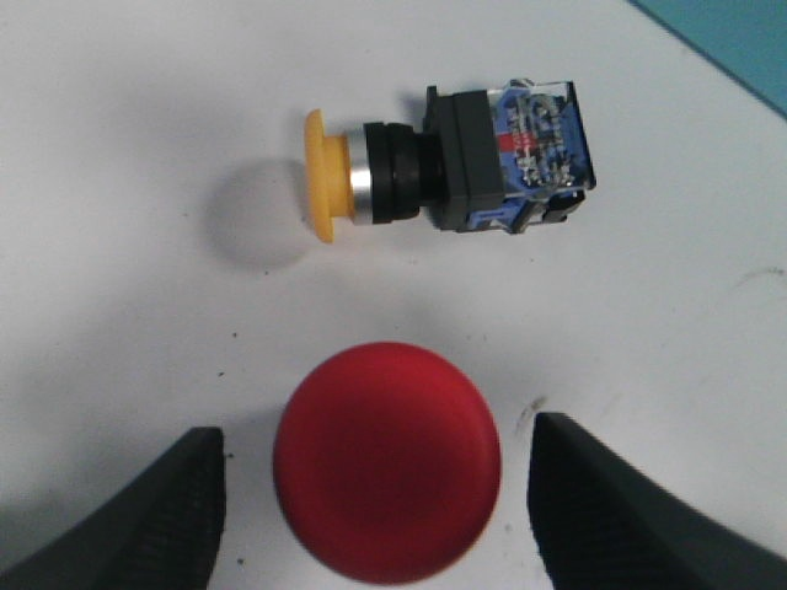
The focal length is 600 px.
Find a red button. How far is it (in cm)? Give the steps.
Location: (386, 454)
Edges: (273, 463), (499, 463)
Size in pixels = 499 - 273 = 226 px
Real size ~ 3.7 cm
Depth = focal length * real size / size in pixels = 600 * 3.7 / 226 = 9.8 cm
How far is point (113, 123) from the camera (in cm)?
20.4
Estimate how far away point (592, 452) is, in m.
0.09
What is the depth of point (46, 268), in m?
0.19
